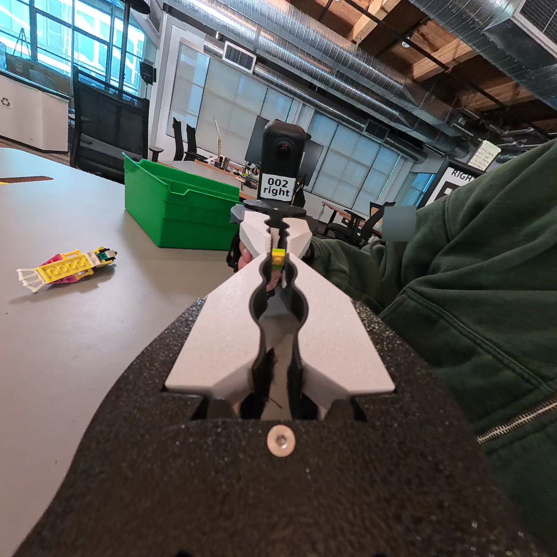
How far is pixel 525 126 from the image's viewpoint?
3980 millimetres

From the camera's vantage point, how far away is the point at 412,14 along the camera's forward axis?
3037 millimetres

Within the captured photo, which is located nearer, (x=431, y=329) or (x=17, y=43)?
(x=431, y=329)

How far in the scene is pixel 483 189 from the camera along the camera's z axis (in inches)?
10.80

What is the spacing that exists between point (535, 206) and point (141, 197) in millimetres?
518

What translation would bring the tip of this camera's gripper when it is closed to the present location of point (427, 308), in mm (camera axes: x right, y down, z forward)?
(177, 50, 125)

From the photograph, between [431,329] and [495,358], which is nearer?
[495,358]

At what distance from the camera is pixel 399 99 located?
420.2 centimetres

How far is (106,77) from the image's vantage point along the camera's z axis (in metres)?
4.274

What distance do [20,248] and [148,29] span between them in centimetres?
689.0

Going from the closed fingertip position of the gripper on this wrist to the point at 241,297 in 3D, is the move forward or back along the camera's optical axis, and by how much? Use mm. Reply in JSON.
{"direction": "back", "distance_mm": 56}

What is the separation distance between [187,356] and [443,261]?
1.084 feet

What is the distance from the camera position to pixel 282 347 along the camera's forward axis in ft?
0.882

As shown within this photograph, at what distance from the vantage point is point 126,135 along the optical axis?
5.704 feet

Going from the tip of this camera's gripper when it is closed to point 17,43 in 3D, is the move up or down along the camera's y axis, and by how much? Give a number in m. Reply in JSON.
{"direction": "up", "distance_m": 3.603}

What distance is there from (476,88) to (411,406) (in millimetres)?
5541

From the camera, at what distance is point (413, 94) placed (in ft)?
13.364

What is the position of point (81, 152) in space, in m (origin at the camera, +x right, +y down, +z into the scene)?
(-1.465, -0.934, 1.736)

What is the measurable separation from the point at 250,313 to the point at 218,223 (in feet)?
1.194

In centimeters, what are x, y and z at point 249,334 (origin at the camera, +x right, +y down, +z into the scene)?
(-1.0, 1.9, 8.0)

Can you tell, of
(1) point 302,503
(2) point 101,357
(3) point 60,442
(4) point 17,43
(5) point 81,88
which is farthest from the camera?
(4) point 17,43

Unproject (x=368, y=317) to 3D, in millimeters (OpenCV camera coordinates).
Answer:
(33, 15, 87)

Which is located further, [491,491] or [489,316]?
[489,316]

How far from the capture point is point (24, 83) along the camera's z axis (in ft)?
9.488

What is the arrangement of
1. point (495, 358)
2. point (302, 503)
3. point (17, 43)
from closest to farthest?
point (302, 503) < point (495, 358) < point (17, 43)

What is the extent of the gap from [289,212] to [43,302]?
0.786 feet

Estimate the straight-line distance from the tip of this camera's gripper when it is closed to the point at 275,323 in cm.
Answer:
17.1
